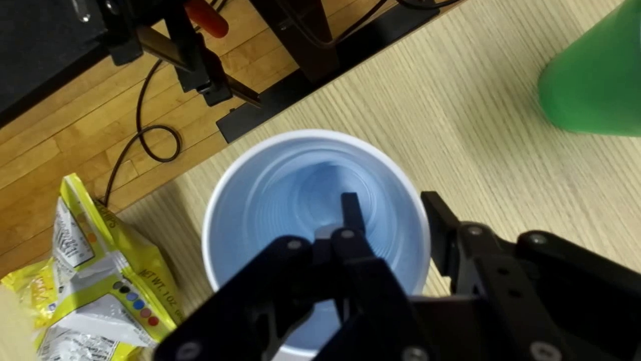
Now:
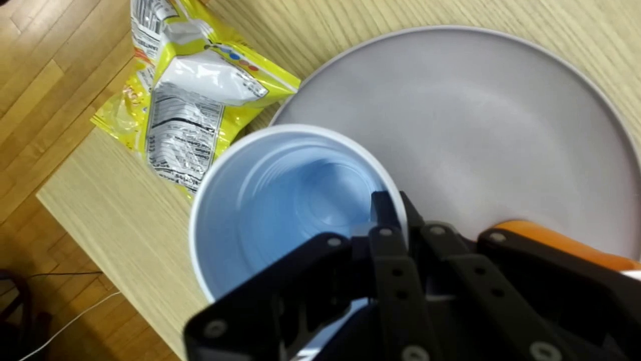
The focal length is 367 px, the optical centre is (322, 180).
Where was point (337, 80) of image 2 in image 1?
hidden
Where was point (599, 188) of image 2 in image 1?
out of view
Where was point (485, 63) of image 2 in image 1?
hidden
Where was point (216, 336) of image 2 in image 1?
on the gripper
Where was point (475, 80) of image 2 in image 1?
hidden
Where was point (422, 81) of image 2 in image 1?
hidden
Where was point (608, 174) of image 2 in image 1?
out of view
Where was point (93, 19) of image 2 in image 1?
hidden
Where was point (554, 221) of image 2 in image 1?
out of view
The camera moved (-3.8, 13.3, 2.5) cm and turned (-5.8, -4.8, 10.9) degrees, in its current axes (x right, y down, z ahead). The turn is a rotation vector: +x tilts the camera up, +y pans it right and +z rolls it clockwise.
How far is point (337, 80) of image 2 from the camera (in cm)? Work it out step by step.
In image 1: hidden, so can't triangulate
Depth by eye ≈ 25.9 cm
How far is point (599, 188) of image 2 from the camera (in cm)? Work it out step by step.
In image 1: out of view, so can't triangulate
Depth by eye ≈ 24.3 cm
